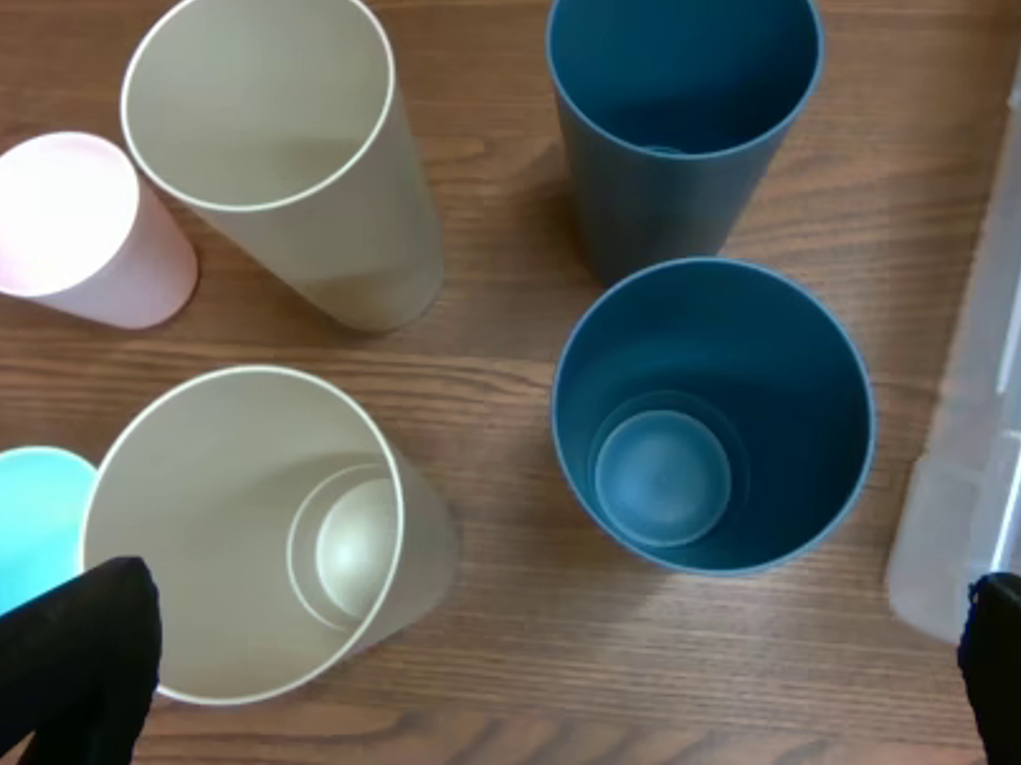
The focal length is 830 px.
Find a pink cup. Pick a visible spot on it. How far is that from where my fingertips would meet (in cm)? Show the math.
Where the fingertips would meet: at (561, 603), depth ≈ 9.5 cm
Pink cup: at (72, 241), depth ≈ 36.6 cm
Forward = object depth − fingertip depth = 36.6 − 9.5 = 27.1 cm
Right of the fingertips ≈ -22.2 cm
Down from the fingertips ≈ -6.5 cm
Distance = √(forward² + right² + down²) = √(27.1² + (-22.2)² + (-6.5)²) = 35.6 cm
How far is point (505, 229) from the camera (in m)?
0.430
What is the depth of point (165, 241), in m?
0.376
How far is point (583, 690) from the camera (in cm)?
36.0
